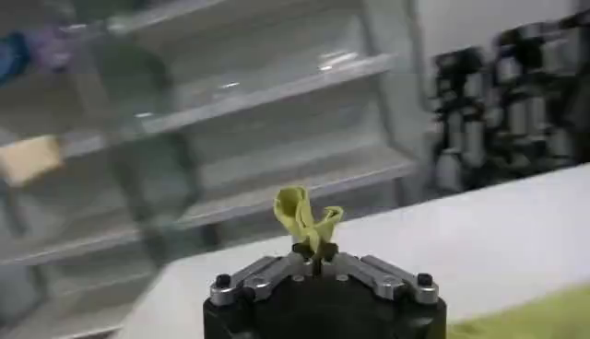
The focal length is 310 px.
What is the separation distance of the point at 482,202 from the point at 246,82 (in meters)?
1.120

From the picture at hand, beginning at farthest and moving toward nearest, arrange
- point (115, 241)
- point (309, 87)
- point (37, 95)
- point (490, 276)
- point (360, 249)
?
point (37, 95), point (115, 241), point (309, 87), point (360, 249), point (490, 276)

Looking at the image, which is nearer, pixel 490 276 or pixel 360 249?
pixel 490 276

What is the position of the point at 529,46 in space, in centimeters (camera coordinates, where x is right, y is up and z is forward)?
(85.4, 46.4, 110.3)

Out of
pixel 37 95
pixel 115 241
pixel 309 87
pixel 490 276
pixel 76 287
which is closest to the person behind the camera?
pixel 490 276

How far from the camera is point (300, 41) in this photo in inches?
53.65

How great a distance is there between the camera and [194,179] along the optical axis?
56.81 inches

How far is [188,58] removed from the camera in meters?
1.363

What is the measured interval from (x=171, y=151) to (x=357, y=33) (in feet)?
3.220

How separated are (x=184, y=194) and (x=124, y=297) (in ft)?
1.830

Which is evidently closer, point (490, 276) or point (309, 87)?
point (490, 276)

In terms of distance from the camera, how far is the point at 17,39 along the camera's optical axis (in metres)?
1.111

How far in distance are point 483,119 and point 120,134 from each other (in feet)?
3.986

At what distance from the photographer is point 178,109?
4.586ft

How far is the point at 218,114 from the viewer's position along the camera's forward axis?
3.344 feet

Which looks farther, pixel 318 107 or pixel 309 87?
pixel 318 107

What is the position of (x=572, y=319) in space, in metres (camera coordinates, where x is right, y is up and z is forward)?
(0.259, -0.136, 0.284)

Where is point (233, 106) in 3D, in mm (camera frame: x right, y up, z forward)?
(-206, 222, 1008)

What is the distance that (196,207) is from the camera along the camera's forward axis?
4.008ft

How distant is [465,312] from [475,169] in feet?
3.112

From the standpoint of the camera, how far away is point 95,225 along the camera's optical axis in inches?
52.77

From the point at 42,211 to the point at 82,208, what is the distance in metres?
0.205

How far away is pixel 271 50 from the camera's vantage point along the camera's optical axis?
136.7cm
